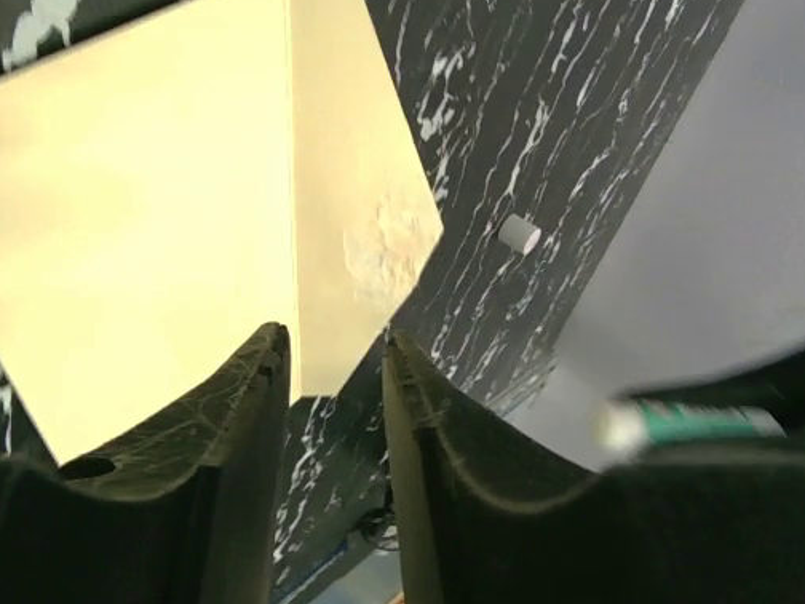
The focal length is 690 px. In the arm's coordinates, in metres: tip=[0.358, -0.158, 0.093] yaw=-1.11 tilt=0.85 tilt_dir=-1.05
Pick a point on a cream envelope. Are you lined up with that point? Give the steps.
Cream envelope: at (165, 194)
Where the gripper would land if lowered vertically: (118, 177)
Gap right in the image ≈ 0.013 m
Gap up in the image ≈ -0.014 m
Image right, in the arm's axes = (cos(yaw), sin(yaw)) = (cos(-1.11), sin(-1.11)) = (0.445, -0.896)
Image up, in the arm's axes = (-sin(yaw), cos(yaw)) = (0.896, 0.445)
Move = gap right * image right + gap up * image up = 0.013 * (0.445, -0.896) + (-0.014) * (0.896, 0.445) = (-0.007, -0.018) m
New position = tip + move = (0.358, -0.158) + (-0.007, -0.018) = (0.351, -0.176) m
Length of the move = sqrt((-0.007)^2 + (-0.018)^2) = 0.019 m
Lined up (within 0.02 m)? 0.019 < 0.02, so yes
